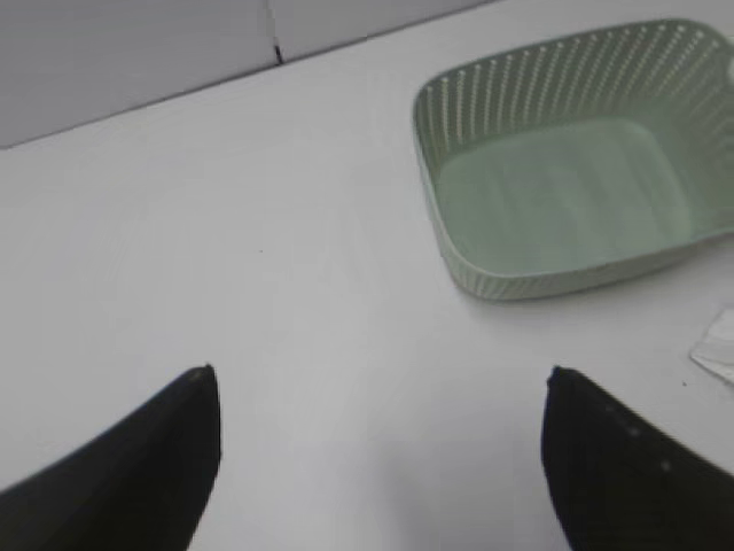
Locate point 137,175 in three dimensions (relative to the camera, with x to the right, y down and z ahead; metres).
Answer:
(-0.175, -0.062, 0.431)

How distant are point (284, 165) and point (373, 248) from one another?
96 millimetres

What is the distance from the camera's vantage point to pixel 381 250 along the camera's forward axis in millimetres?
408

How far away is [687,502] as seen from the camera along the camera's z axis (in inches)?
2.81

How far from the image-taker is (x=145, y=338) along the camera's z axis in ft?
1.272

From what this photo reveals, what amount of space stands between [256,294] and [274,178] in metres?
0.092

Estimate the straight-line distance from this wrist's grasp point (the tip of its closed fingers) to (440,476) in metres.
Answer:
0.263

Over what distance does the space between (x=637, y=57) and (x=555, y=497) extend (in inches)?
15.16

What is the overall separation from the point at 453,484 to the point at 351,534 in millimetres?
69

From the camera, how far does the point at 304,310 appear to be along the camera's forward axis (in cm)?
39.3

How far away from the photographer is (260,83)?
1.507ft

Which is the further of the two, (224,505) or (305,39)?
(305,39)

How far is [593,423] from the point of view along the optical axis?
9.5cm

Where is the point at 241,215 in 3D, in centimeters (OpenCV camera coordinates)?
(-9.3, -3.1, 41.9)

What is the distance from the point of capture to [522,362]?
38.0cm

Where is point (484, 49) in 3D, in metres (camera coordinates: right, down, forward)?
(0.097, -0.171, 0.470)

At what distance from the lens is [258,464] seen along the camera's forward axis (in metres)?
0.360

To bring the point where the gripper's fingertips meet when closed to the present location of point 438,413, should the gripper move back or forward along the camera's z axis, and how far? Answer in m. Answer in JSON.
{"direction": "forward", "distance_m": 0.249}

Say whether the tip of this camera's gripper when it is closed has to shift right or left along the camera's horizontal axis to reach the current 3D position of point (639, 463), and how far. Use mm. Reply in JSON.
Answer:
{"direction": "right", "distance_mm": 37}

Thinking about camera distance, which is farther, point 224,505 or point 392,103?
point 392,103

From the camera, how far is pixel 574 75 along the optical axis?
0.419m

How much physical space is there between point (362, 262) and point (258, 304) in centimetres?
7.9

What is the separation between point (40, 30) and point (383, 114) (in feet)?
0.810

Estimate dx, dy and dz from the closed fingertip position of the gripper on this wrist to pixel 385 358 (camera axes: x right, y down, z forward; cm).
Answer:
(1.0, 3.7, 26.1)
